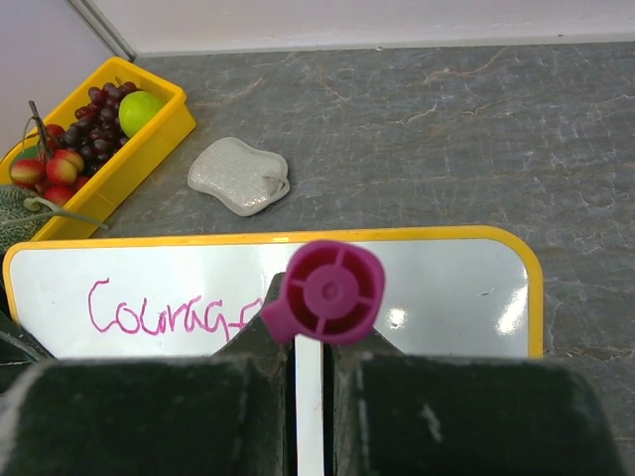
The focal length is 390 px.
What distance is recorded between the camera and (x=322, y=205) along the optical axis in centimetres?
44.7

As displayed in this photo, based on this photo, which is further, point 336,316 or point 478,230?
point 478,230

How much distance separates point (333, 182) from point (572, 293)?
0.859 ft

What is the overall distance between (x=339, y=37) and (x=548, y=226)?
0.41 m

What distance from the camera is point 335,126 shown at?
500 mm

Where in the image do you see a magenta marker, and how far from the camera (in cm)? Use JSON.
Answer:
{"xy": [332, 292], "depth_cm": 7.0}

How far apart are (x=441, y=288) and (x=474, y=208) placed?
0.754ft

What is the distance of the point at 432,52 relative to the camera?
0.51 m

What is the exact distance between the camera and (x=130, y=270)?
0.820 ft

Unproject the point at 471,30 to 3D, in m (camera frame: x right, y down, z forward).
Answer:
(0.203, -0.271, 0.498)

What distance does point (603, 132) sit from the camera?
0.38 meters

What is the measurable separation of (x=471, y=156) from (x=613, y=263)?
0.541 feet

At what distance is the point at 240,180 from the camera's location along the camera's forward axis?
484 millimetres

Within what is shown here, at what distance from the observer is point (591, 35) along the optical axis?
439 mm

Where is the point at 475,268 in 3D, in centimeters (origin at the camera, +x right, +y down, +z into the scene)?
(7.3, 1.4, 17.7)

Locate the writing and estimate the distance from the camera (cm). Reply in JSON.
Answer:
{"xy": [150, 312], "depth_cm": 24.8}

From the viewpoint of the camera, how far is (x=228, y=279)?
227 mm

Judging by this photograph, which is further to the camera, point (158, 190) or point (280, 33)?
point (280, 33)

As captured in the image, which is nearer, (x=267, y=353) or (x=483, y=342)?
(x=267, y=353)
